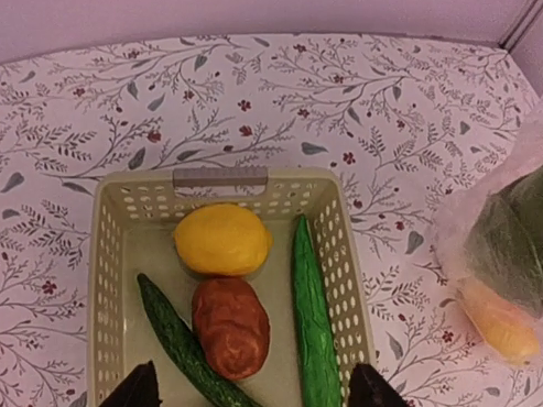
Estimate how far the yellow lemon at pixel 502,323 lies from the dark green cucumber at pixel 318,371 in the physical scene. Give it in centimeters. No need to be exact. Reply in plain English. The distance is about 19 cm.
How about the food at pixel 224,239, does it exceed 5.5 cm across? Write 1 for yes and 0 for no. 1
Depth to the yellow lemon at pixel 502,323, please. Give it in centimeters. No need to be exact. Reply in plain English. 29 cm from the camera.
